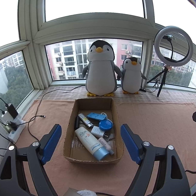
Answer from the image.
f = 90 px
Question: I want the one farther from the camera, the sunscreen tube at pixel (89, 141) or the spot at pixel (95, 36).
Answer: The spot at pixel (95, 36)

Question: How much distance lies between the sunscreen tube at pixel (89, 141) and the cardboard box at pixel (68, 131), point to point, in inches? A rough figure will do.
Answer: 3 in

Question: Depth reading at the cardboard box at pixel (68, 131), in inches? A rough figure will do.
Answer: 11 in

